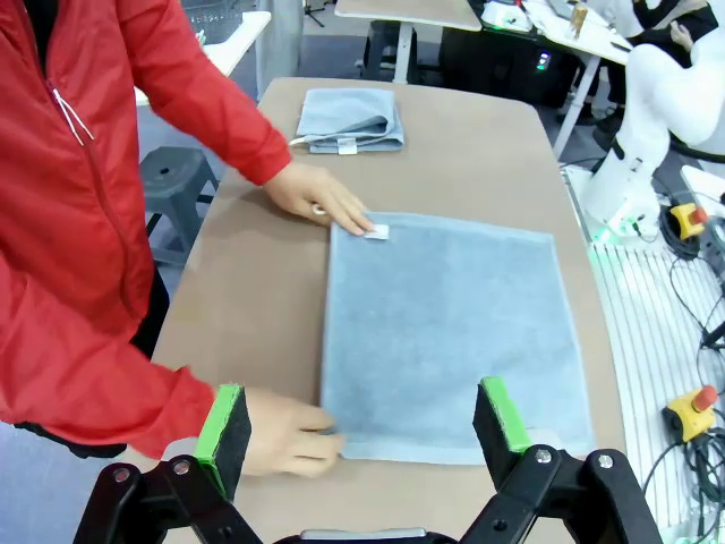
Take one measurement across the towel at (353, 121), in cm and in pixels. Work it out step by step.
True span ≈ 18.6 cm
Edges: (300, 121), (400, 121)
Span in pixels = 400 - 300 = 100 px
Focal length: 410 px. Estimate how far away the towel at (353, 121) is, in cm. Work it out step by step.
Depth = focal length × true span / span in pixels = 410 × 18.6 / 100 = 76.3 cm
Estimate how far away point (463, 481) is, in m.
0.398
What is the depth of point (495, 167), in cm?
68.9
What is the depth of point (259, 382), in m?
0.455
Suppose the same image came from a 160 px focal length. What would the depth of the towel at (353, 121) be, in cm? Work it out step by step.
Depth = focal length × true span / span in pixels = 160 × 18.6 / 100 = 29.8 cm
